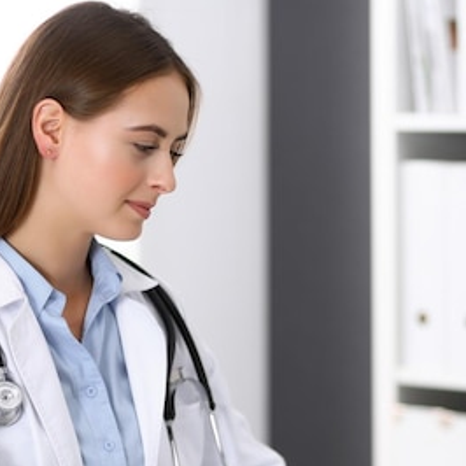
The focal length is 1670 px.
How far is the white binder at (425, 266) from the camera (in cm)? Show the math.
Opposite edges: (420, 161), (423, 370)
True size ≈ 37.6 cm
Size in pixels = √((423 − 420)² + (370 − 161)²) = 209 px
Depth = focal length × true size / size in pixels = 1670 × 37.6 / 209 = 300.4 cm
